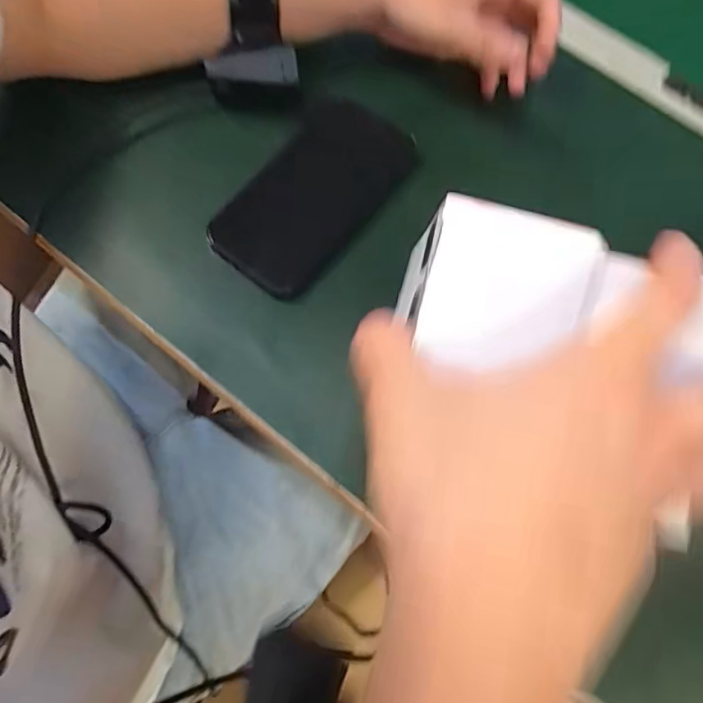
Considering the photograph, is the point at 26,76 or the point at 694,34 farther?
the point at 694,34

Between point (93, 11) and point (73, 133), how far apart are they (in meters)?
0.084

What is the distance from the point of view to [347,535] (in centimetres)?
48.6

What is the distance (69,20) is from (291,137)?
0.172 m

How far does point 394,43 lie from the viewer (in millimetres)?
431

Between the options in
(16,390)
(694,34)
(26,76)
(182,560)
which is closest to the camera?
(16,390)

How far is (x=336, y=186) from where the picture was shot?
40.9 centimetres

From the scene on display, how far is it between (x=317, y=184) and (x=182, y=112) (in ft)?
0.379

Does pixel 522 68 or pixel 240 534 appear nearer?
pixel 522 68

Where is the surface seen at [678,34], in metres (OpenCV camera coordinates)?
(0.523, -0.507, 0.886)

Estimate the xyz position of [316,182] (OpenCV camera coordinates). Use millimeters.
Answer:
(-26, -125, 409)

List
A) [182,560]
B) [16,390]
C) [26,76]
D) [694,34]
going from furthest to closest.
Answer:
[694,34], [182,560], [26,76], [16,390]

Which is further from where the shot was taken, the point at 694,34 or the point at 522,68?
the point at 694,34

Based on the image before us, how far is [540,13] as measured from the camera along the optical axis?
0.401 meters

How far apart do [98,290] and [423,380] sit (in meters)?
0.282

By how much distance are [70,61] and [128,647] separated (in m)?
0.423

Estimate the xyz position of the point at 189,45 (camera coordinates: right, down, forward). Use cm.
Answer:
(-11.9, -22.3, 40.2)

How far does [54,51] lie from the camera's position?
399 millimetres

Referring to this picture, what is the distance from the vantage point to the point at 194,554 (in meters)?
0.471

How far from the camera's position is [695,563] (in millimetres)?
509

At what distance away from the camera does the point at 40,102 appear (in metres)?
0.406

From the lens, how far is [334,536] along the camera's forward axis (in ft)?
1.592
